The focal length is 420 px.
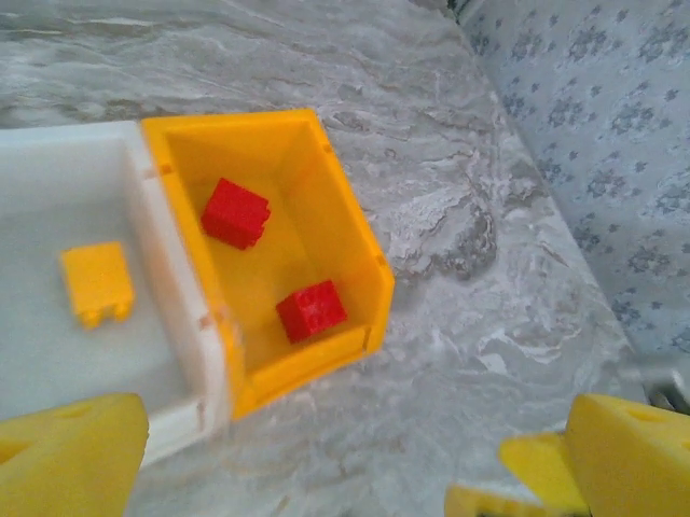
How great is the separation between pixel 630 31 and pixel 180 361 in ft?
2.002

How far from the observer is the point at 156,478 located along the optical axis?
0.251 m

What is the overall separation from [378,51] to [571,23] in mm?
277

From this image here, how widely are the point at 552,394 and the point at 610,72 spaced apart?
1.346 ft

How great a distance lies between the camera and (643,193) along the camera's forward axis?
537mm

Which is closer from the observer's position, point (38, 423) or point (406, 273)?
point (38, 423)

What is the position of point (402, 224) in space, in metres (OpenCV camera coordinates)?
(0.051, -0.034, 0.415)

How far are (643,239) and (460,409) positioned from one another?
1.228 ft

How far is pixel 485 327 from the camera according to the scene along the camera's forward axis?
418 mm

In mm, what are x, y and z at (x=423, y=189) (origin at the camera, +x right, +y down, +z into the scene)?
(77, -74, 446)

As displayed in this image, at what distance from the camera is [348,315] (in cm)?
32.0

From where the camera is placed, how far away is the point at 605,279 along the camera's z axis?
602 mm

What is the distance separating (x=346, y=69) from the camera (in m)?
0.455

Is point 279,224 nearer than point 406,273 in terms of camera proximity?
Yes

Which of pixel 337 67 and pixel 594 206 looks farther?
pixel 594 206

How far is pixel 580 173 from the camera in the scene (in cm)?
59.5

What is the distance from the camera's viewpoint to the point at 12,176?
0.736ft
